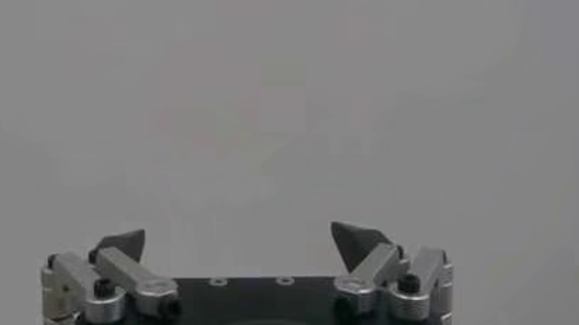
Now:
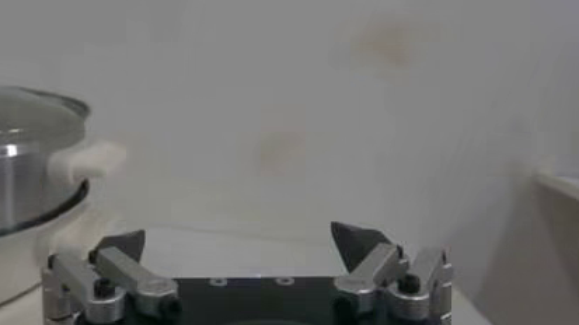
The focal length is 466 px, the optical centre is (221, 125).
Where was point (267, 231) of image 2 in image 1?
out of view
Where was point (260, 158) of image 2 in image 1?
out of view
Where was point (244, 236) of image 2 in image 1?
out of view
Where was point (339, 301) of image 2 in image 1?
on the gripper
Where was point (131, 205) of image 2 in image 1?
out of view
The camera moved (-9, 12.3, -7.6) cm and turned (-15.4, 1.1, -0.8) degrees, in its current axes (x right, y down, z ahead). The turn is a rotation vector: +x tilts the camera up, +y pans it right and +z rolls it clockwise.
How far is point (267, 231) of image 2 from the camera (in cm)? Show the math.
Same point in image 1: out of view, so can't triangulate
Depth by eye ≈ 72.1 cm
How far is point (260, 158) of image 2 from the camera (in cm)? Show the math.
Same point in image 1: out of view, so can't triangulate
Depth by eye ≈ 70.9 cm
